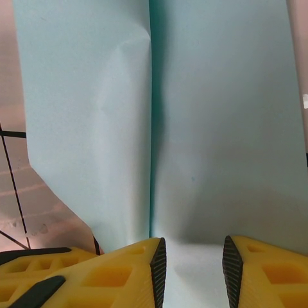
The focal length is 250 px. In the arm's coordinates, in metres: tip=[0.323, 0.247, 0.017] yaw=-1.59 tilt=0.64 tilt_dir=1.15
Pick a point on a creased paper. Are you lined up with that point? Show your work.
Creased paper: pixel (223, 128)
Going straight down, the gripper lands at: (206, 241)
Error right in the image ≈ 0.008 m
Error up in the image ≈ 0.044 m
Image right, in the arm's axes = (cos(yaw), sin(yaw)) = (cos(-1.59), sin(-1.59)) = (-0.019, -1.000)
Image up, in the arm's axes = (-sin(yaw), cos(yaw)) = (1.000, -0.019)
Move = error right × image right + error up × image up = 0.008 × (-0.019, -1.000) + 0.044 × (1.000, -0.019) = (0.044, -0.009) m
New position = tip + move = (0.323, 0.247) + (0.044, -0.009) = (0.367, 0.238) m
Distance to move = √(0.044² + (-0.009)²) = 0.045 m
Lined up (within 0.02 m)? 0.045 ≥ 0.02, so no
